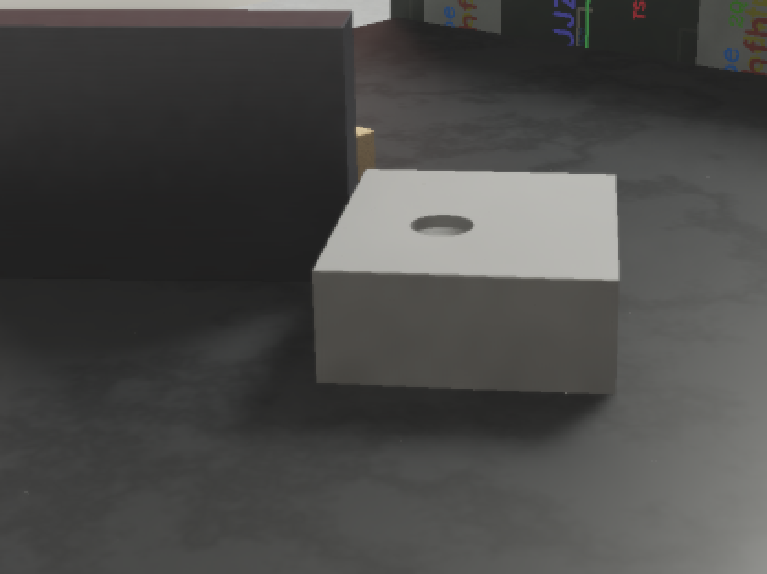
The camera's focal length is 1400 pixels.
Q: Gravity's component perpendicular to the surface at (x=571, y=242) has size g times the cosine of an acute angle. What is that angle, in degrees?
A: 0 deg
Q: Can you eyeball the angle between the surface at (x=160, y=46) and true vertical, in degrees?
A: 0 deg
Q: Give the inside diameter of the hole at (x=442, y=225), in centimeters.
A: 2.8 cm
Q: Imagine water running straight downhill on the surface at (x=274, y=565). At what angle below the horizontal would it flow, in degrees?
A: 0 deg
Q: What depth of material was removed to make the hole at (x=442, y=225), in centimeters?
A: 0.6 cm
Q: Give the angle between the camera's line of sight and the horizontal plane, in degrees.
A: 22 deg
